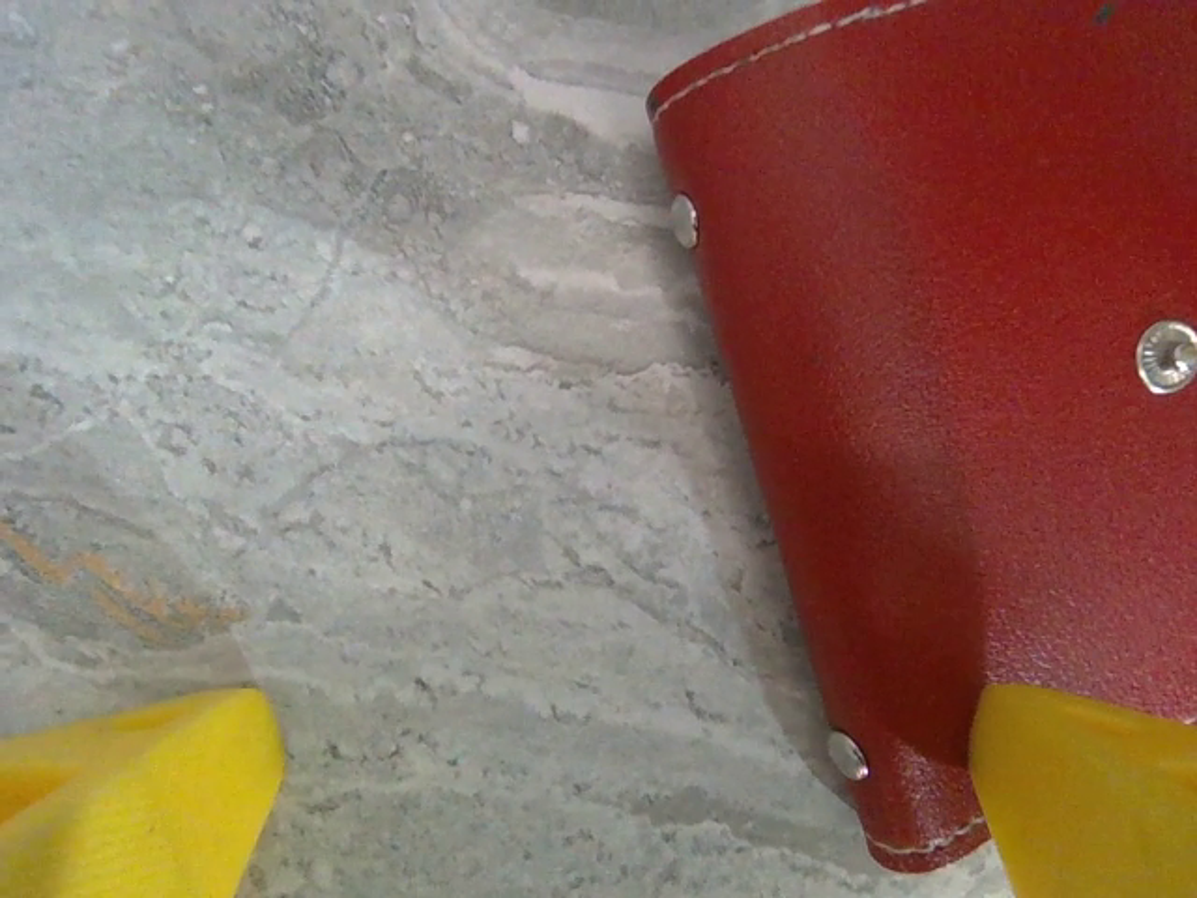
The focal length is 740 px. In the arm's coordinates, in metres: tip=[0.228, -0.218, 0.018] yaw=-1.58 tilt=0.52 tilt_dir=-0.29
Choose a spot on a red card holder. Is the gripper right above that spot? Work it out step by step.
Red card holder: at (937, 204)
Going straight down, the gripper lands at: (610, 710)
Offset right in the image ~ 0.034 m
Offset up in the image ~ 0.063 m
Image right, in the arm's axes = (cos(yaw), sin(yaw)) = (cos(-1.58), sin(-1.58)) = (-0.009, -1.000)
Image up, in the arm's axes = (-sin(yaw), cos(yaw)) = (1.000, -0.009)
Move = offset right * image right + offset up * image up = 0.034 * (-0.009, -1.000) + 0.063 * (1.000, -0.009) = (0.063, -0.035) m
Goal = tip + move = (0.228, -0.218) + (0.063, -0.035) = (0.291, -0.253) m
Length of the move = sqrt(0.063**2 + (-0.035)**2) = 0.072 m
Lined up (within 0.02 m)? 0.072 >= 0.02, so no
